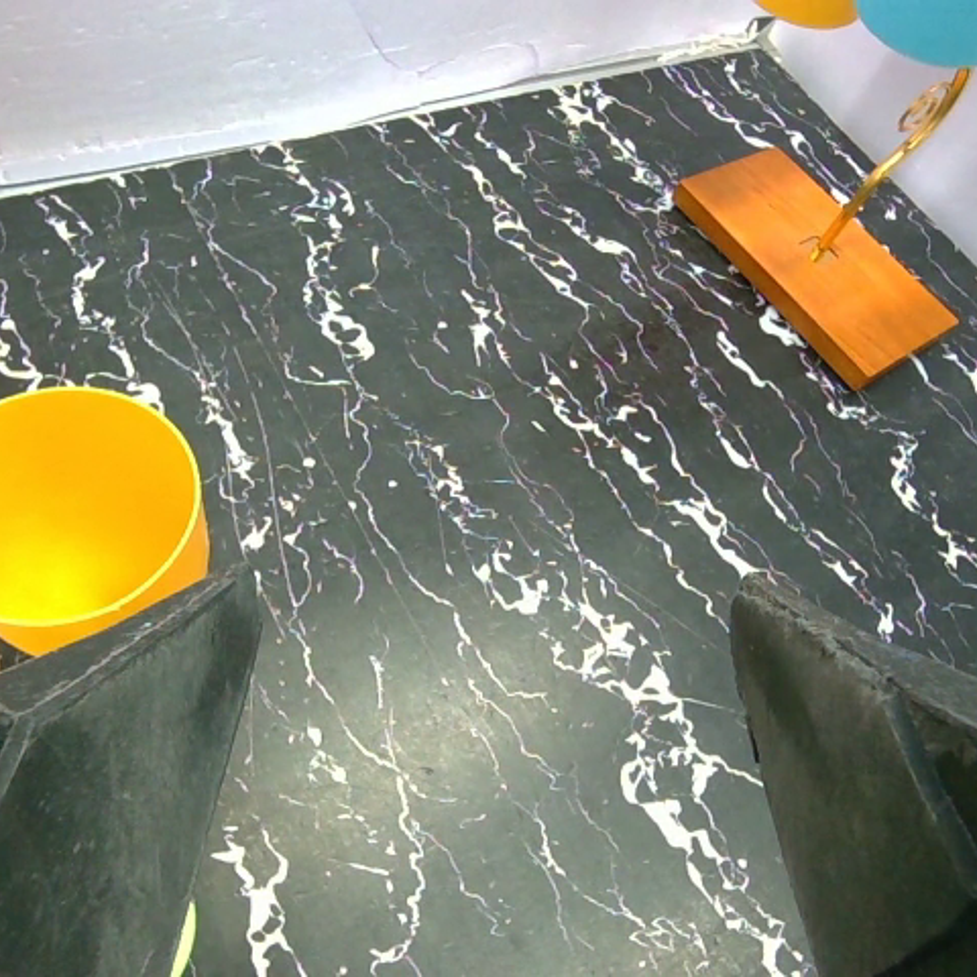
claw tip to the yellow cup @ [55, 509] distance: 22.5 cm
